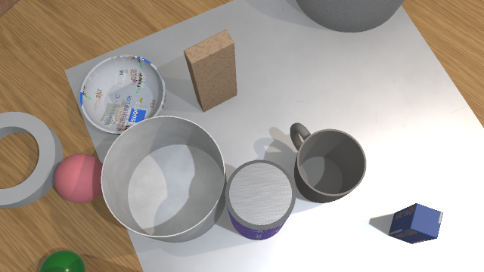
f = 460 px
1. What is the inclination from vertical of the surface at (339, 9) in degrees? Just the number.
3
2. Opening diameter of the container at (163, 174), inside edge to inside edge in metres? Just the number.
0.121
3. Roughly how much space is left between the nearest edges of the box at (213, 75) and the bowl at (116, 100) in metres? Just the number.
0.036
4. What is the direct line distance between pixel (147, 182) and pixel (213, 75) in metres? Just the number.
0.154
